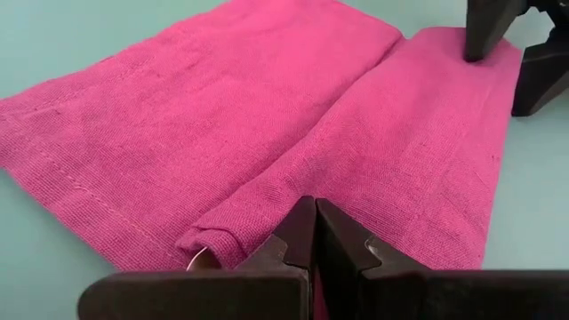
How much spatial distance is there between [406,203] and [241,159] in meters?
0.07

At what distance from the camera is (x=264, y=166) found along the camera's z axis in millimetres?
135

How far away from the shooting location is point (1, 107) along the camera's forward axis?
128 millimetres

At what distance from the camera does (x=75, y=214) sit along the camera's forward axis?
0.11m

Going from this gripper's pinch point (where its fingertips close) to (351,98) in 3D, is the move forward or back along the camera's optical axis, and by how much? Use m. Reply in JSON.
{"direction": "forward", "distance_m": 0.037}

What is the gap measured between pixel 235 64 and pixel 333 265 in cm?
13.2

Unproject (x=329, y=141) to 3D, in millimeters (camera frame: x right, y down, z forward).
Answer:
(19, -10, 129)

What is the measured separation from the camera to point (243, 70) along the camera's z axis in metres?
0.17

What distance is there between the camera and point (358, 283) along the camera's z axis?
5.9 centimetres

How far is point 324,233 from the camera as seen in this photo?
86 mm

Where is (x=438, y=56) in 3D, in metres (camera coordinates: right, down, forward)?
(0.096, -0.067, 0.180)

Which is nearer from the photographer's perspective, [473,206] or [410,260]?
[410,260]

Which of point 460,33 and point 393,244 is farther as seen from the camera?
point 460,33

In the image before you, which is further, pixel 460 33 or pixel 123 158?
pixel 460 33

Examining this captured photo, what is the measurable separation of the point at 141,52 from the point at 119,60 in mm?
12

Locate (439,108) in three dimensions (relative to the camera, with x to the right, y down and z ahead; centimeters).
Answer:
(8.0, -2.8, 15.0)

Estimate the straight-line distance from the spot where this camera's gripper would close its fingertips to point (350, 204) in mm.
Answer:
17

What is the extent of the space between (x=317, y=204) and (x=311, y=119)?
0.07 m

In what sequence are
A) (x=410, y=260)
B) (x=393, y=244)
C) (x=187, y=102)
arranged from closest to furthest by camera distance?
1. (x=410, y=260)
2. (x=393, y=244)
3. (x=187, y=102)

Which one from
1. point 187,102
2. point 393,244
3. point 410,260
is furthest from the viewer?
point 187,102

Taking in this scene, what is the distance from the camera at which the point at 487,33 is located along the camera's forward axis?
0.17m

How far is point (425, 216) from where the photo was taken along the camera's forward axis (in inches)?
4.51

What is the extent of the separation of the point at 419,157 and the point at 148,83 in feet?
0.46

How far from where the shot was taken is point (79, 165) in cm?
12.0

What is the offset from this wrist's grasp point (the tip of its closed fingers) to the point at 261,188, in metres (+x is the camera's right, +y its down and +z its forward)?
(-0.020, -0.009, 0.004)

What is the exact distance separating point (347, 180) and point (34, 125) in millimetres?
139

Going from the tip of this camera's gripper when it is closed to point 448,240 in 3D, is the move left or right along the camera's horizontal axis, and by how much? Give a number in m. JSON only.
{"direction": "right", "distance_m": 0.053}
